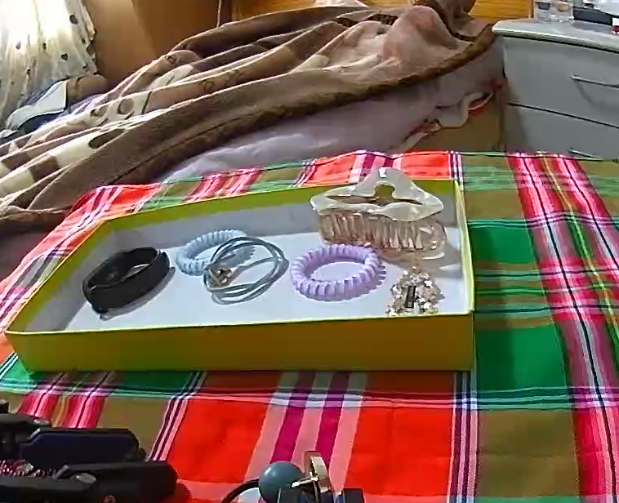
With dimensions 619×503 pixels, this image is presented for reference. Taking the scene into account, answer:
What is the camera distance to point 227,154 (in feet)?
2.247

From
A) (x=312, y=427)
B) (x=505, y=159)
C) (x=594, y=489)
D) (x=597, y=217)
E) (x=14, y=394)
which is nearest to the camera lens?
(x=594, y=489)

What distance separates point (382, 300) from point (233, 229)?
0.485 ft

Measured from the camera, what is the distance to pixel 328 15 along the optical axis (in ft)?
4.574

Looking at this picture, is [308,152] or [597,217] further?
[308,152]

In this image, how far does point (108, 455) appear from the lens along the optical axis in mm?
201

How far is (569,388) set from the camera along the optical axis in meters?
0.198

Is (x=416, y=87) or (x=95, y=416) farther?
(x=416, y=87)

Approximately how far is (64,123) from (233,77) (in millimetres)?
472

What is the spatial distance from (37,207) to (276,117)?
35.9 centimetres

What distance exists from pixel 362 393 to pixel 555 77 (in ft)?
2.689

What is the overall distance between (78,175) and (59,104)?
1923 mm

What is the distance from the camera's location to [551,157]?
414mm

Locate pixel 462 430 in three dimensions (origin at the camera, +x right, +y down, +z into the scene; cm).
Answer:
(6.4, 7.2, 19.1)

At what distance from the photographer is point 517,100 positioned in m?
0.890

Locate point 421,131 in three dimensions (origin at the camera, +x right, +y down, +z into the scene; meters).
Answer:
(0.194, -0.221, 0.866)

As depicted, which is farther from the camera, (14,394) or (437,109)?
(437,109)

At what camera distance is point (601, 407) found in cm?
18.5

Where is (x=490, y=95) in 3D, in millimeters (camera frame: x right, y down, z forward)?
(360, -337, 956)

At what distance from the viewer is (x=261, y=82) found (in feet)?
2.545

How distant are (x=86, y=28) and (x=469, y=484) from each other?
2801 millimetres

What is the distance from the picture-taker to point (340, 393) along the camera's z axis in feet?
0.741

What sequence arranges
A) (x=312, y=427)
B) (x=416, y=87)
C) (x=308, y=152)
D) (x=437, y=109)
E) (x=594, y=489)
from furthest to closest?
(x=437, y=109)
(x=416, y=87)
(x=308, y=152)
(x=312, y=427)
(x=594, y=489)
